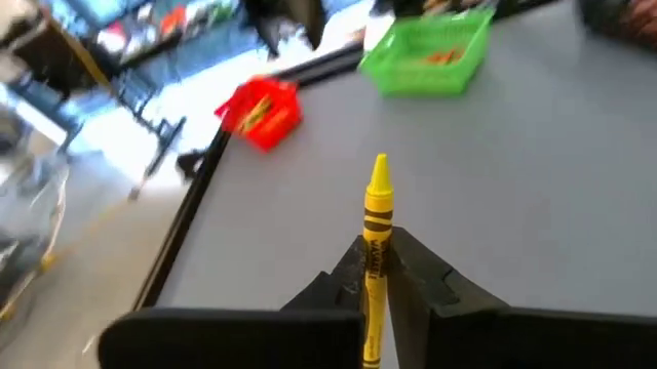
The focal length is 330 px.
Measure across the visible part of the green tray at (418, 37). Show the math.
Actual size ≈ 15.9 cm
Edges: (369, 52), (485, 52)
Size in pixels = 485 - 369 = 116 px
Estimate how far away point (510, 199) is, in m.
0.309
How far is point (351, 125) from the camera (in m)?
0.489
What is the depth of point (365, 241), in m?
0.093
